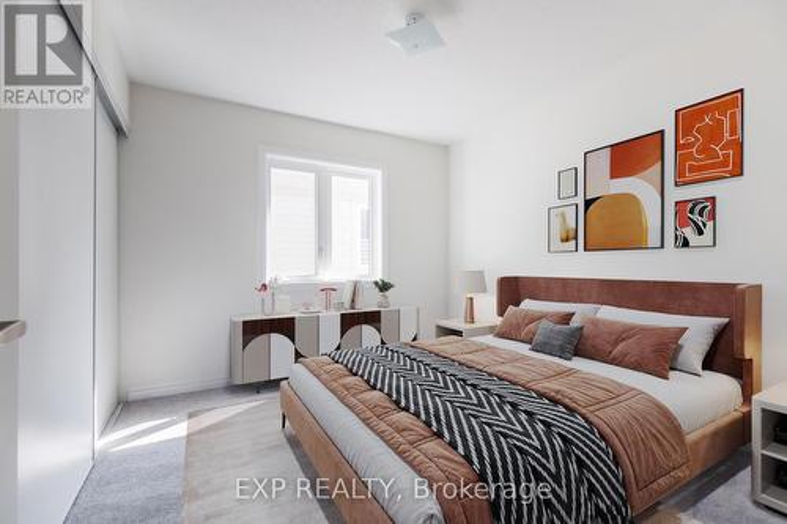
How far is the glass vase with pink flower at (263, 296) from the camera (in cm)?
368.9
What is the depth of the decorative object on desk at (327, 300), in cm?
401.8
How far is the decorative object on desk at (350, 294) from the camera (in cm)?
405.1
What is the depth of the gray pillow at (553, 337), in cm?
264.3
